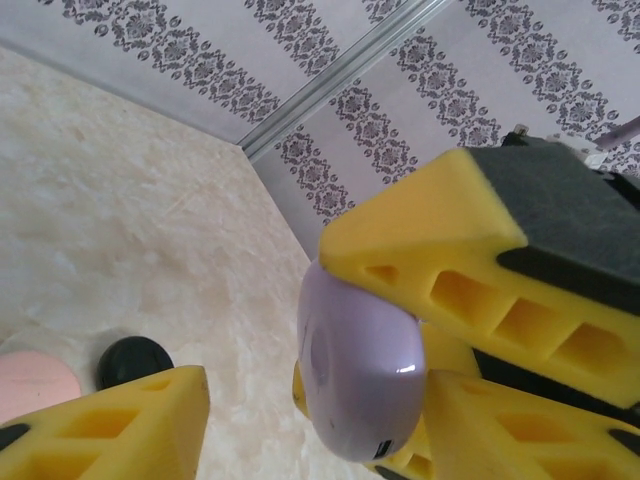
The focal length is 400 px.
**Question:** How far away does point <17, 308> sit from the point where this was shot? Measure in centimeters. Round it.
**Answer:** Somewhere near 22 centimeters.

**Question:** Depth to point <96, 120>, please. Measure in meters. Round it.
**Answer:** It's roughly 0.38 meters from the lens.

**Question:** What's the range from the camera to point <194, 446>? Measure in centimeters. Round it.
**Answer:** That's 9 centimeters.

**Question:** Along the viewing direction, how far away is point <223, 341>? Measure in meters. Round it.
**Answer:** The depth is 0.35 meters.

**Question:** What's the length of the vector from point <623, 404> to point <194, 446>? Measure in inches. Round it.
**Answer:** 3 inches

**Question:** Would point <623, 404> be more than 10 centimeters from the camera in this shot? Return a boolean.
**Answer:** False

